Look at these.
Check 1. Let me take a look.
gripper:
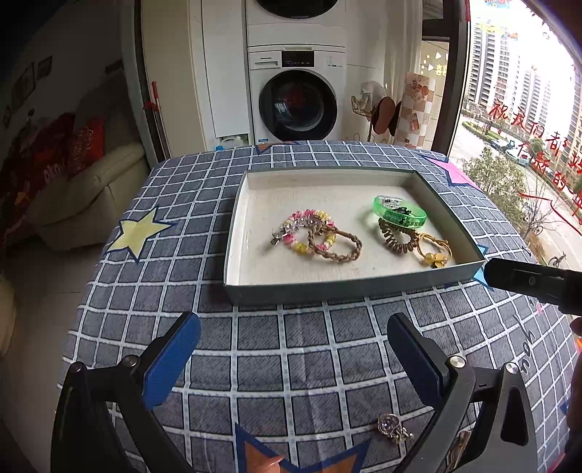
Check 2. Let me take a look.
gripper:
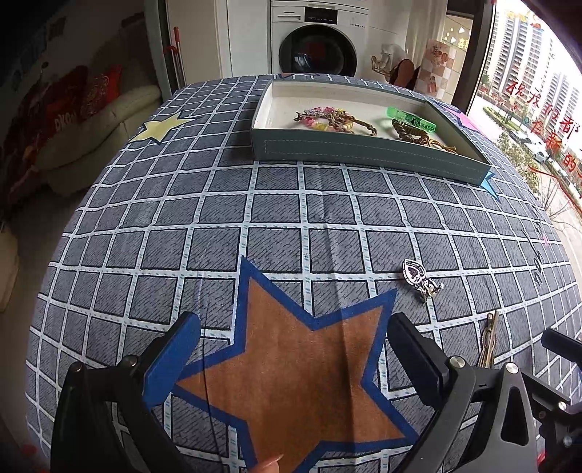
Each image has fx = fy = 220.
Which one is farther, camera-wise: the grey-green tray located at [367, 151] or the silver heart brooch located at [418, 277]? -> grey-green tray
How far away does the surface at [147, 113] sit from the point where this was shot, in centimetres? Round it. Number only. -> 86
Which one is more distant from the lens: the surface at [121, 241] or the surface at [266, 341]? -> surface at [121, 241]
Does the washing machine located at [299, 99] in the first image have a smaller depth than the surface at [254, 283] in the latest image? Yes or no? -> no
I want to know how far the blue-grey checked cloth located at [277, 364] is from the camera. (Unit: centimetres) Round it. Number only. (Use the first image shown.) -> 17
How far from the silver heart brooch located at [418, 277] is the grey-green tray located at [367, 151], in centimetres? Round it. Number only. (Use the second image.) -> 13
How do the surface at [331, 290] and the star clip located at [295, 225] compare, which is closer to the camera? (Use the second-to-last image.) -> surface at [331, 290]
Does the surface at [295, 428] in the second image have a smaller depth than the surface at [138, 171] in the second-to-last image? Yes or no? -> yes
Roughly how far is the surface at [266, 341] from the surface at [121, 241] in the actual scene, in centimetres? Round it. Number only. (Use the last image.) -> 15
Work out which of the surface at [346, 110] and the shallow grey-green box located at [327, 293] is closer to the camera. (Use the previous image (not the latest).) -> shallow grey-green box located at [327, 293]
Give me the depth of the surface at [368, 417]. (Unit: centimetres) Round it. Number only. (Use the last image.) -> 9
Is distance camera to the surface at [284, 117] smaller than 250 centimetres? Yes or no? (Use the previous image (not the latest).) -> yes
